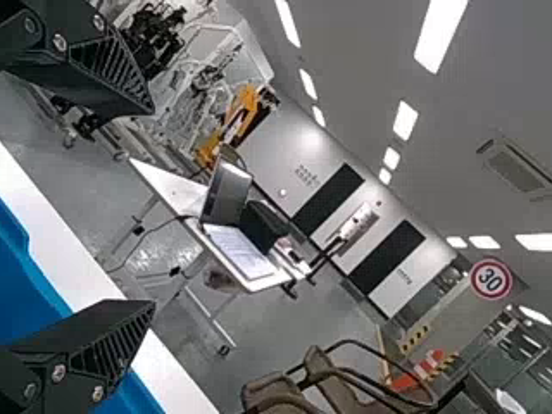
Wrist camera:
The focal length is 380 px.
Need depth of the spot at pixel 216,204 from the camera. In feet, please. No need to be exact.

4 ft

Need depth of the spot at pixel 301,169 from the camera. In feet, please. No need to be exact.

28 ft

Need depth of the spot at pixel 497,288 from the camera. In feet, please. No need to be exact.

14 ft

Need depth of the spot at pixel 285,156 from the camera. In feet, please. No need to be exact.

27 ft

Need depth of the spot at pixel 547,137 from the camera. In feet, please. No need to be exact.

10 ft

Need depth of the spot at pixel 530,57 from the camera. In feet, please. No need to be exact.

8 ft

